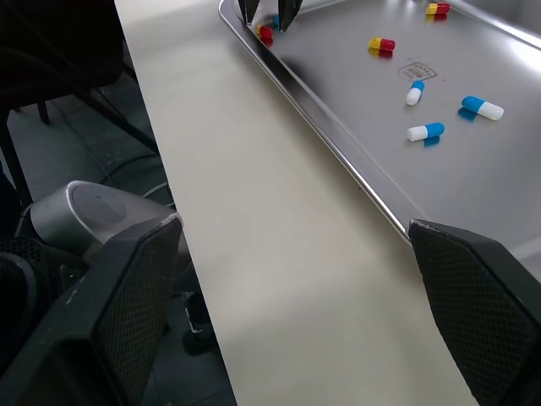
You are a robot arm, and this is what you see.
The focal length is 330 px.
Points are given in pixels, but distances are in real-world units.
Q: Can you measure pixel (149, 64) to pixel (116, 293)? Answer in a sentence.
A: It's about 26.4 centimeters.
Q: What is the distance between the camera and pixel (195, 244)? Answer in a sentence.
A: That's 15.9 centimeters.
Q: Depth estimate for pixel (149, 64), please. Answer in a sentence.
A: The camera is 27.5 centimeters from pixel (149, 64).
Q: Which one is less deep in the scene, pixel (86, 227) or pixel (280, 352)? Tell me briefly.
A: Closer: pixel (280, 352)
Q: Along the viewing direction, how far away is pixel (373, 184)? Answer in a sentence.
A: That's 13.9 centimeters.
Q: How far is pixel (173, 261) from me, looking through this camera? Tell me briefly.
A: Looks like 9.6 centimeters.
